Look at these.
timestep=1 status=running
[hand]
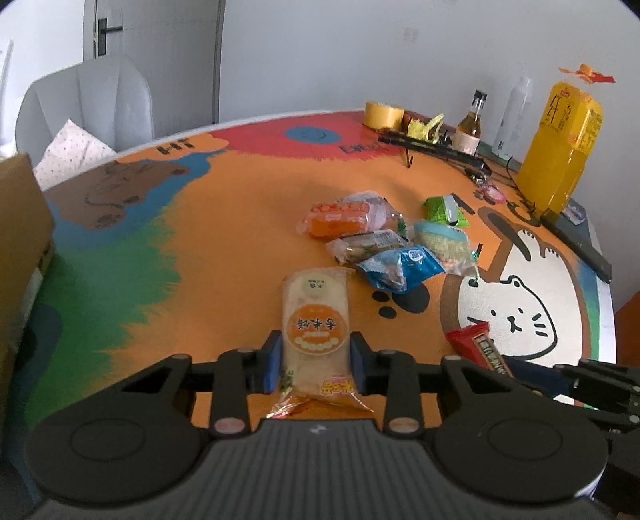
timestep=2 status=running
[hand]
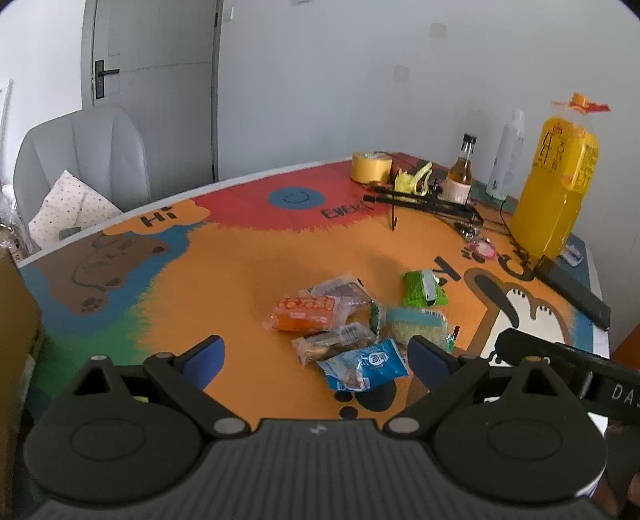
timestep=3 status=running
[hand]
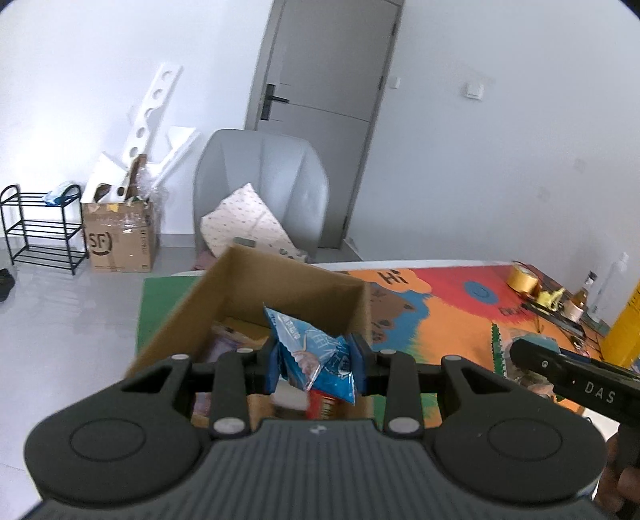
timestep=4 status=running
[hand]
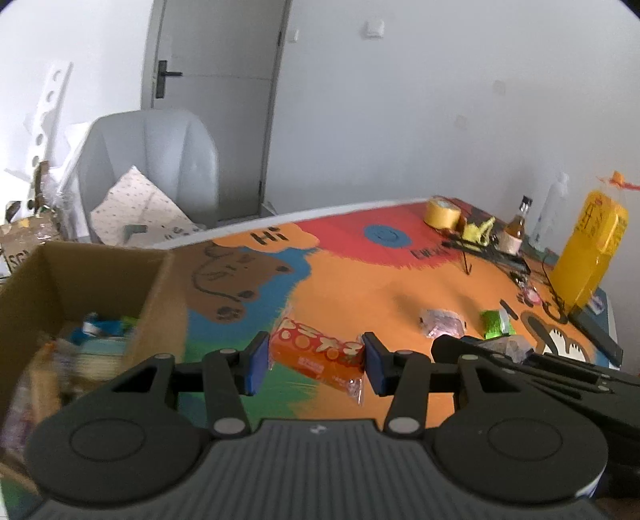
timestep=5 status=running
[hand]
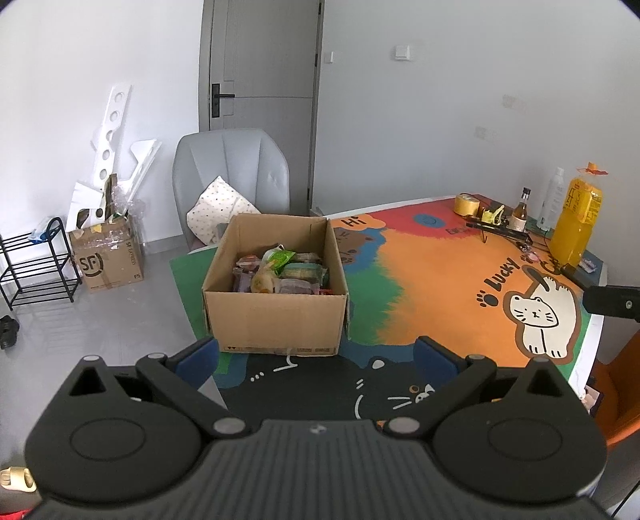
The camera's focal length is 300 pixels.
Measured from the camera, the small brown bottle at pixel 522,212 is 0.725 m away.
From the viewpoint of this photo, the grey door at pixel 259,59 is 1.600 m away.
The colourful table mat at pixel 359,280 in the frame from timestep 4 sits 0.412 m from the camera.
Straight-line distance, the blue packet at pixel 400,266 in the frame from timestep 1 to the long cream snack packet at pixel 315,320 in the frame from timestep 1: 0.081 m.
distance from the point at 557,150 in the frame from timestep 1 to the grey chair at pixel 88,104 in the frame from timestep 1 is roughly 1.187 m
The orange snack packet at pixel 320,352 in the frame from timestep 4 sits 0.135 m from the camera.
